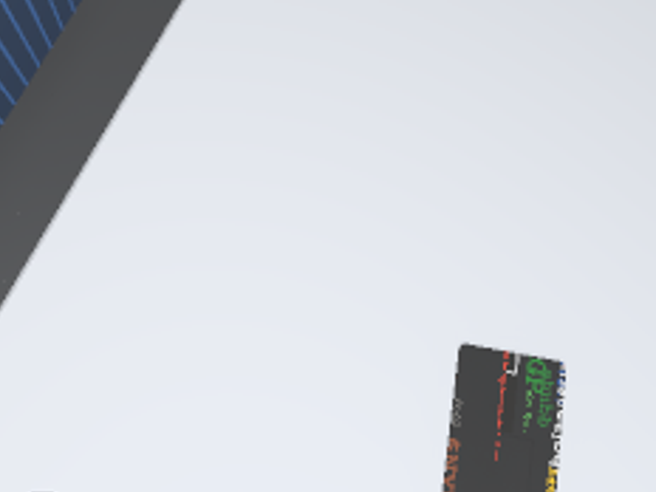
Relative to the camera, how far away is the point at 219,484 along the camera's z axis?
0.365 meters

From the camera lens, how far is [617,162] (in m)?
0.415

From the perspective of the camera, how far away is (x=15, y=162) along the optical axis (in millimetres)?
1119

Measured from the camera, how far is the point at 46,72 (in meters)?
1.139

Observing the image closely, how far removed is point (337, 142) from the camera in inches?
15.40

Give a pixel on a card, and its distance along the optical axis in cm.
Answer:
[504, 451], 38.8 cm

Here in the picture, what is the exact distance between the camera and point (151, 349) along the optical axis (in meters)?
0.366

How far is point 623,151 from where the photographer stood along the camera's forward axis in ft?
1.367
